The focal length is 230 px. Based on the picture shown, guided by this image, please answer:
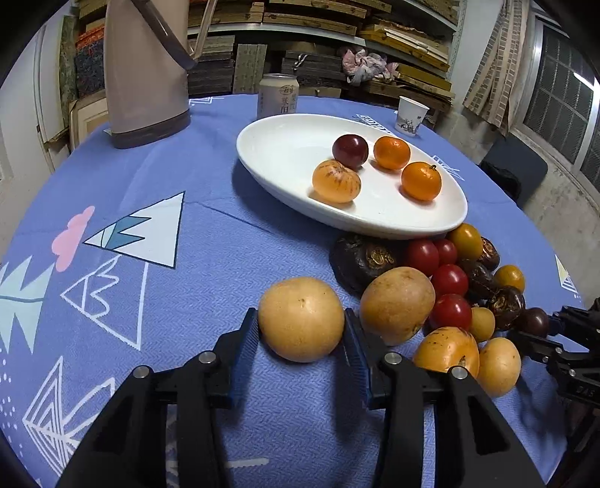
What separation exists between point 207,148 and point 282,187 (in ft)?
0.60

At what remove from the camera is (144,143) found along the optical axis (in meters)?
0.27

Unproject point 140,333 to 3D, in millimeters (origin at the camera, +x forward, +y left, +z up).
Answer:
(108, 96, -47)

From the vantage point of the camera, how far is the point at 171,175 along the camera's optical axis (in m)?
0.21

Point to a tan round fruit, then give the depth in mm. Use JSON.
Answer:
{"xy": [301, 319], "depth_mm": 101}

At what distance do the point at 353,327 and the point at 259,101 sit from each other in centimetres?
35.6

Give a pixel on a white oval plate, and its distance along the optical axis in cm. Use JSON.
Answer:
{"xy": [285, 150], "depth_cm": 25.2}

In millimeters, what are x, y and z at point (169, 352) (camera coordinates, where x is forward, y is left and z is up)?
(106, 74, -54)

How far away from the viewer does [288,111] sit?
315mm

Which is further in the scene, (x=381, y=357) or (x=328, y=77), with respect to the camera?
(x=328, y=77)

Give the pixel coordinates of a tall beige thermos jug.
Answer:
(146, 68)

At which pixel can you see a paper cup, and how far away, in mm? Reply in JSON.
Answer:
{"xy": [411, 115], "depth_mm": 397}

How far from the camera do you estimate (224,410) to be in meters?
0.09

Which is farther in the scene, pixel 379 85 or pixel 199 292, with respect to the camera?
pixel 379 85

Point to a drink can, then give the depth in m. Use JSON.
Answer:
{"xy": [279, 96], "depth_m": 0.289}

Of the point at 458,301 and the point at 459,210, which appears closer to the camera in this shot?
the point at 458,301

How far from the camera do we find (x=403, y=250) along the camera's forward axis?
0.16 metres

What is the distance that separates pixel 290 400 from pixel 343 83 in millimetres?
1505

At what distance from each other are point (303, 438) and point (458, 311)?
11.5cm

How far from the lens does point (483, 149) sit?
108.2cm

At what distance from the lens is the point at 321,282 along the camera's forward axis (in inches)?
4.68

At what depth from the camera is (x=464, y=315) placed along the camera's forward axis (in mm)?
116
